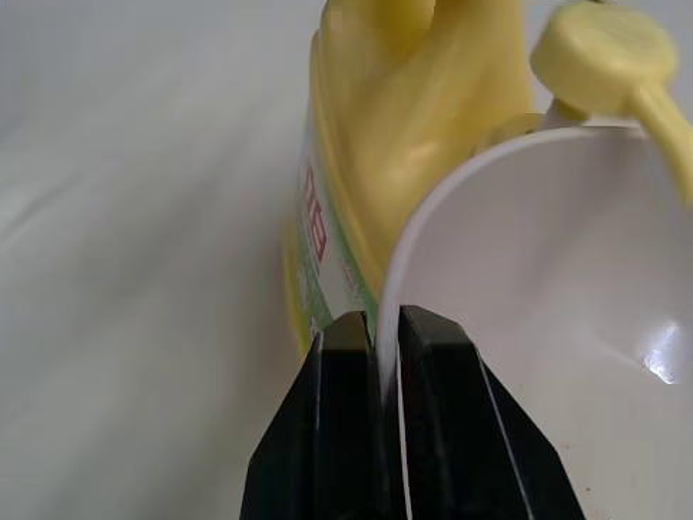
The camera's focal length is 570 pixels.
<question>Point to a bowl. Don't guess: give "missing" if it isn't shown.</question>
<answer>(652, 366)</answer>
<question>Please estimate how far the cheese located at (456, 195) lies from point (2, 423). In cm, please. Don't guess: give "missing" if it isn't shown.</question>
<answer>missing</answer>
